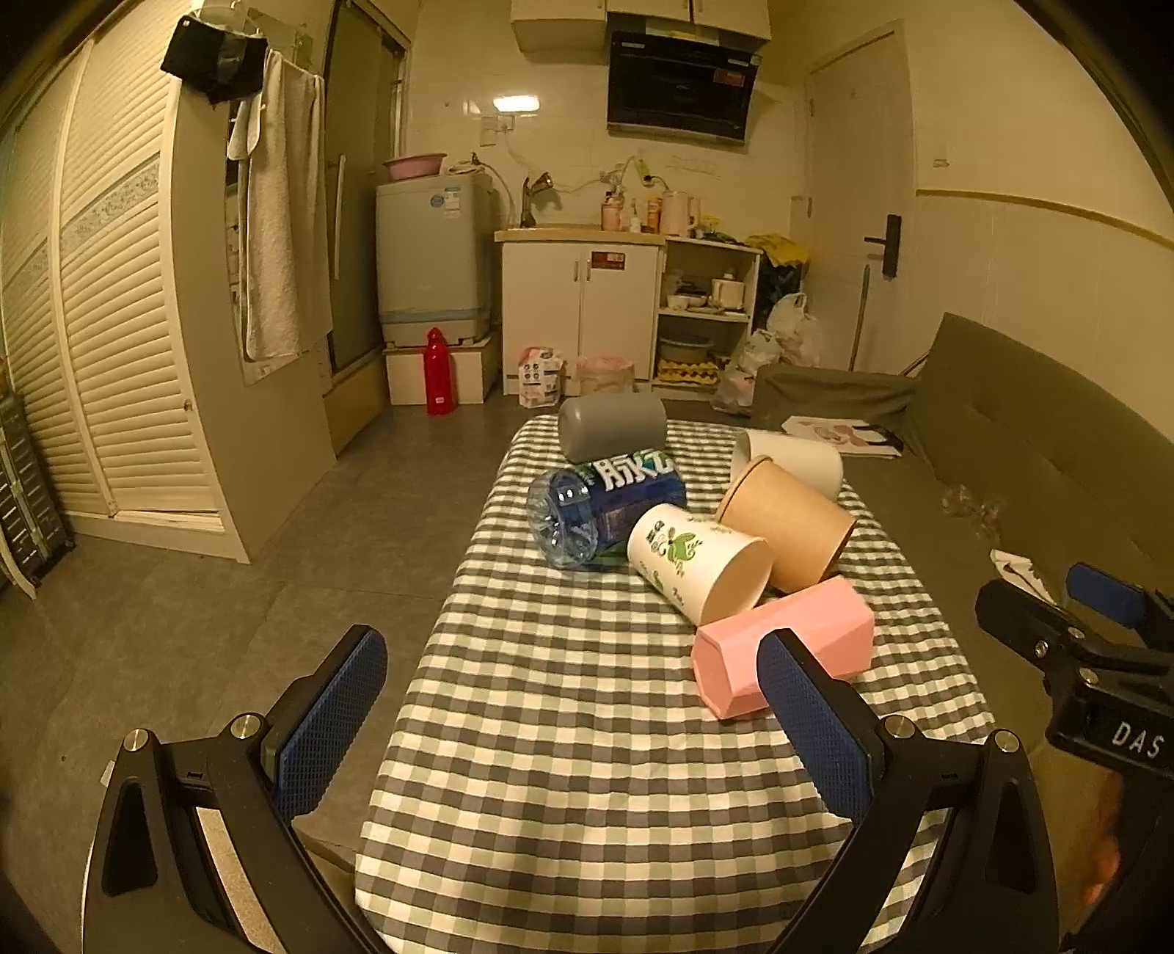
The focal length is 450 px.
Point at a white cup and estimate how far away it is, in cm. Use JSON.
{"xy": [706, 568], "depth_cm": 24.9}
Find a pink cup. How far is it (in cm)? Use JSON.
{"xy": [825, 614], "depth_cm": 21.2}
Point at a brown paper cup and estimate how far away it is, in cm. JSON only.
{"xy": [805, 528], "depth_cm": 27.1}
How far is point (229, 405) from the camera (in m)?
0.90
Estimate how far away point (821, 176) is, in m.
1.54
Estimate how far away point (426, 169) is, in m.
1.54
